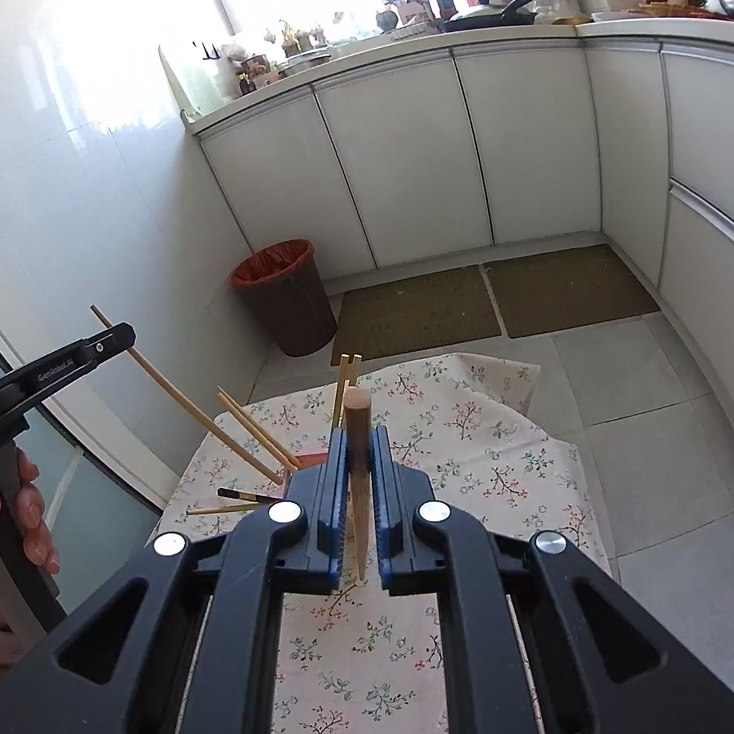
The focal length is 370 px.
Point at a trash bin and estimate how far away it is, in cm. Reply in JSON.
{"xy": [280, 286], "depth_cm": 99.0}
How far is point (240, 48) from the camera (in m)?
1.143
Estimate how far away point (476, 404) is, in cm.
49.7
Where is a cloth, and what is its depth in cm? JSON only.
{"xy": [361, 659], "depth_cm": 29.8}
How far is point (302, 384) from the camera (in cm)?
107.7
